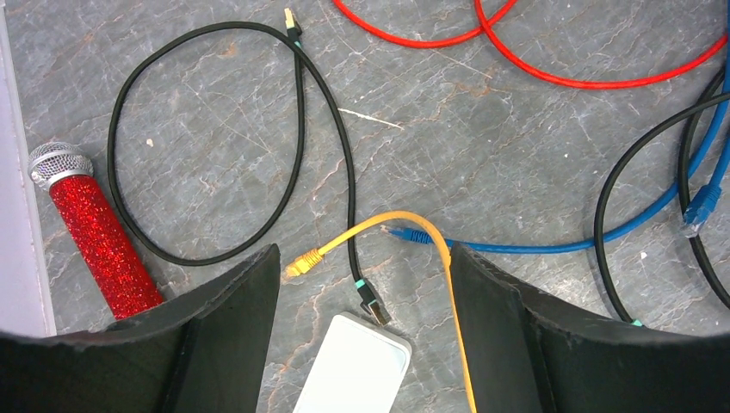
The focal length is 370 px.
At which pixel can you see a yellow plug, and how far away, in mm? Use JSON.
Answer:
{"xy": [302, 261], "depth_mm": 331}

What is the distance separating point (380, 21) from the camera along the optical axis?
355mm

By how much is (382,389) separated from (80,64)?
0.471m

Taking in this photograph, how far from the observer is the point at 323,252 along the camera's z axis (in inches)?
13.01

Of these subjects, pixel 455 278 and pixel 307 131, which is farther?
pixel 307 131

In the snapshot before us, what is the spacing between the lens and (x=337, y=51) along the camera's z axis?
1.177ft

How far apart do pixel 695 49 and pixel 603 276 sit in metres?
0.202

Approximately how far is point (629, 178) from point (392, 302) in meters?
0.218

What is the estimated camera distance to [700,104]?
0.881 feet

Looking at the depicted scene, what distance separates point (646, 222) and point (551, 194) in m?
0.073

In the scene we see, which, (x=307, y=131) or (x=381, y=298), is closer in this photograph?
(x=381, y=298)

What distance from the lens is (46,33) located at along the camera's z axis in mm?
430

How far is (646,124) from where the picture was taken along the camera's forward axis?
300 mm

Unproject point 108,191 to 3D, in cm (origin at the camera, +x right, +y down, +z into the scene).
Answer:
(-27.4, -1.7, 38.6)

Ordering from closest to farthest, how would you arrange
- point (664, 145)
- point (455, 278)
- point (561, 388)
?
1. point (561, 388)
2. point (455, 278)
3. point (664, 145)

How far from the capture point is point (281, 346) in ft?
1.088

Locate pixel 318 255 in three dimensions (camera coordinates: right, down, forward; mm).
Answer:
(-46, 41, 329)

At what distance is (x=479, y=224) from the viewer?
31.4 centimetres

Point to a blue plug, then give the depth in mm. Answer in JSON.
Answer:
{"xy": [405, 232], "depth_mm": 310}

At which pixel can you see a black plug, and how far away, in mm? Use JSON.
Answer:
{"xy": [372, 305], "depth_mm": 311}

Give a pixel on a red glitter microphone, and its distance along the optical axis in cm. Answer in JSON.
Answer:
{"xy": [94, 232], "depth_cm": 34.0}
